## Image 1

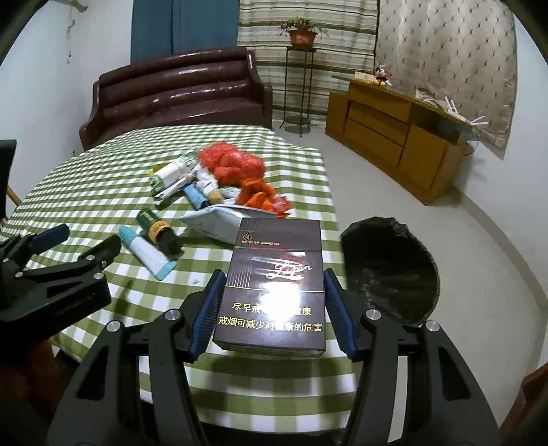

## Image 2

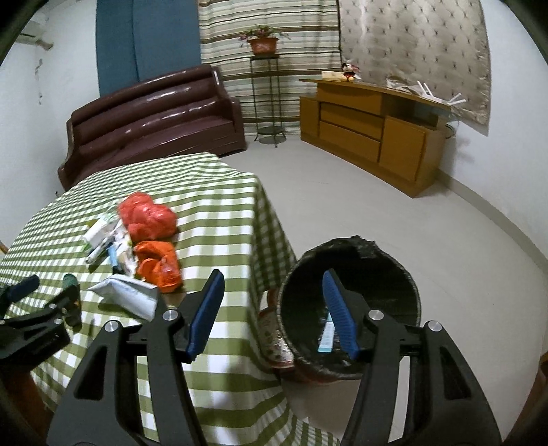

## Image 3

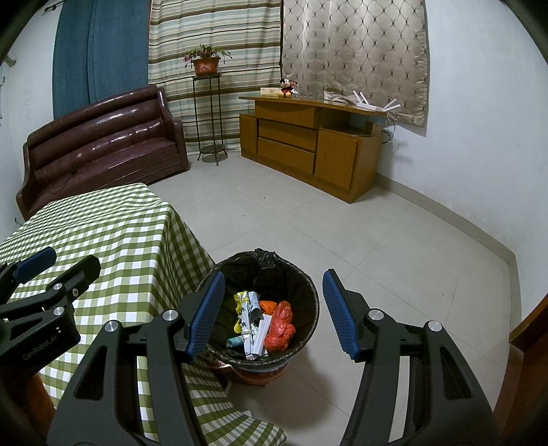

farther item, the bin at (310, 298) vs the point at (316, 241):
point at (316, 241)
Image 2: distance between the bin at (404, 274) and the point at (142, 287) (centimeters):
36
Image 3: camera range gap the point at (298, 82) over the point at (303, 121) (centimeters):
45
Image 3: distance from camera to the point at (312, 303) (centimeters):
35
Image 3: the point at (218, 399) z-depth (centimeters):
28
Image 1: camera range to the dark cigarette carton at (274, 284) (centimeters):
11
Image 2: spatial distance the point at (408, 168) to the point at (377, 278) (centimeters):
120
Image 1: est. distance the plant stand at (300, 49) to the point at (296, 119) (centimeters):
80
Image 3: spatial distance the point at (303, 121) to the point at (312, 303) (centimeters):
140
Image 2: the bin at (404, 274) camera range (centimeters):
29
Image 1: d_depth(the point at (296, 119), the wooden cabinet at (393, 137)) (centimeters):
79
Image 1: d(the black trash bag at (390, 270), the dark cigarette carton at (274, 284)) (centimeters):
39
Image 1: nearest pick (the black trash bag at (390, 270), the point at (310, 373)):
point at (310, 373)
